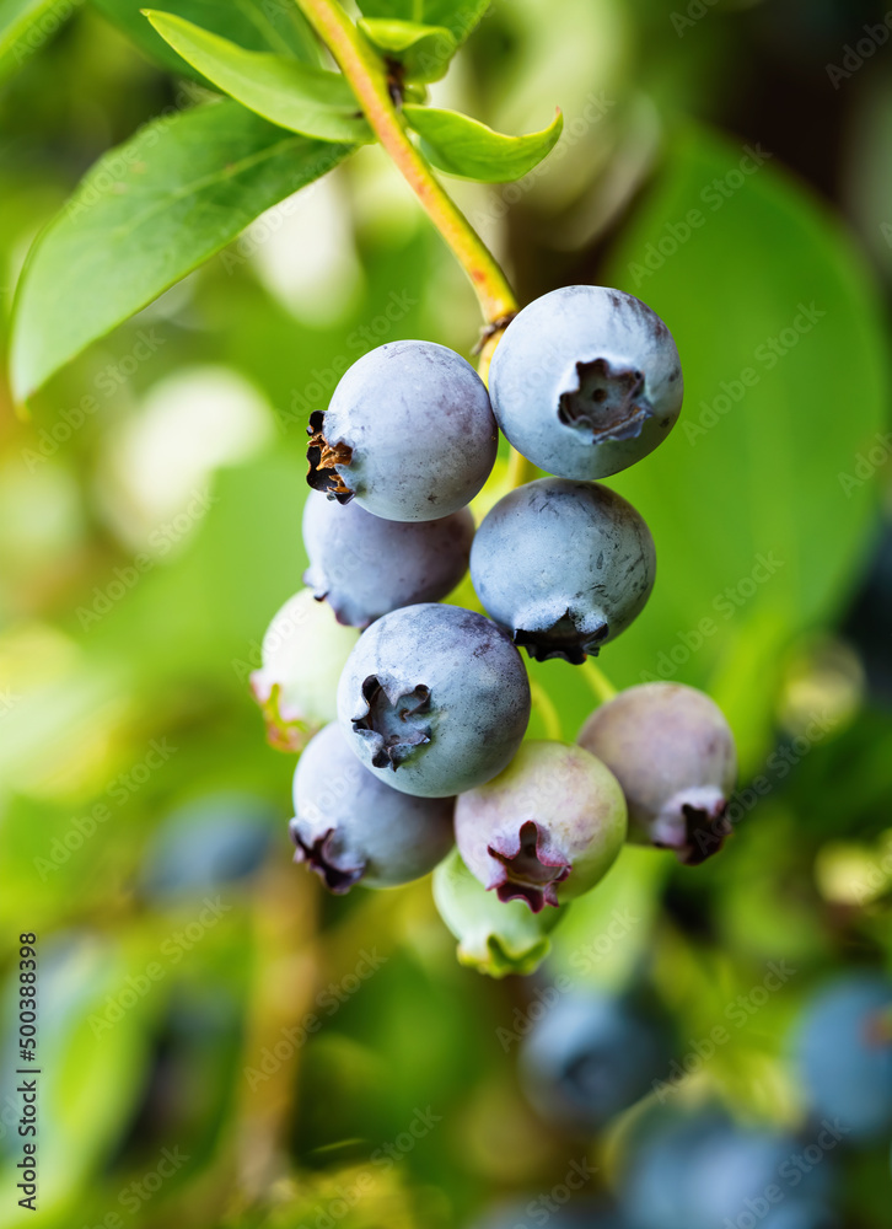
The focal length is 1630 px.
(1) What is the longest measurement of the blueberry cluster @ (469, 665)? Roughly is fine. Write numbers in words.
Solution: five centimetres
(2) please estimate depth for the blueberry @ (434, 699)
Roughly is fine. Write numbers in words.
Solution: twelve centimetres
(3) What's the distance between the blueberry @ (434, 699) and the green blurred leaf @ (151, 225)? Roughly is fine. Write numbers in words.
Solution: five centimetres
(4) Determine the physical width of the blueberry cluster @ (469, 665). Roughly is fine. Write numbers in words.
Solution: four centimetres
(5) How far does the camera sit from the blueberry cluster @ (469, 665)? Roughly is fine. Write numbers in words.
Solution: twelve centimetres
